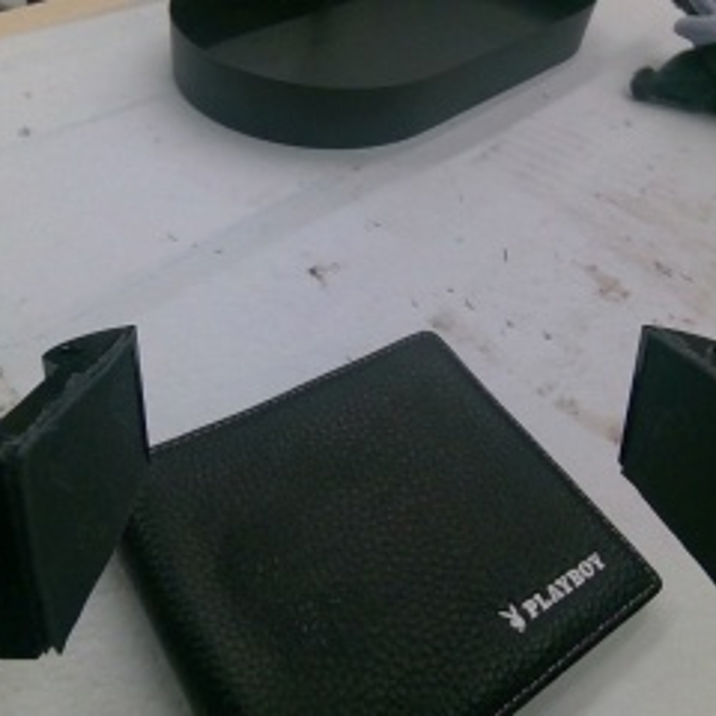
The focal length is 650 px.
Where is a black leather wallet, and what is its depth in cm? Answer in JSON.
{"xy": [383, 571], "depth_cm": 15.5}
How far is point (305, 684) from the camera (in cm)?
13.7
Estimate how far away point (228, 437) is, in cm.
17.4
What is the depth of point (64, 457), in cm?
7.8
